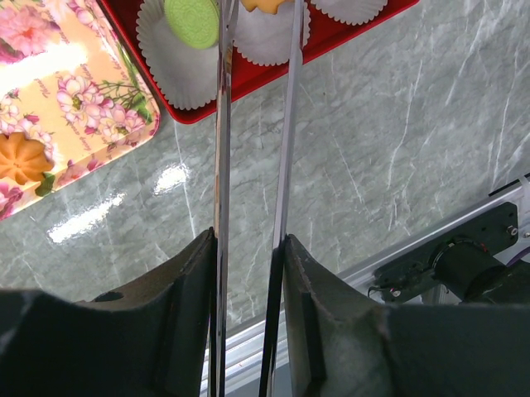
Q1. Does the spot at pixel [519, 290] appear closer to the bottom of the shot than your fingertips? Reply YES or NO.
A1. YES

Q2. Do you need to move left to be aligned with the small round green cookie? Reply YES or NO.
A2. YES

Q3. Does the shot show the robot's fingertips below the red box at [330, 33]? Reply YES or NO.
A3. YES

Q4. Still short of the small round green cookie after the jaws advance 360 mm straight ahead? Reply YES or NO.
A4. NO

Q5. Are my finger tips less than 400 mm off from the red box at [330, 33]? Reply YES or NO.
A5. YES

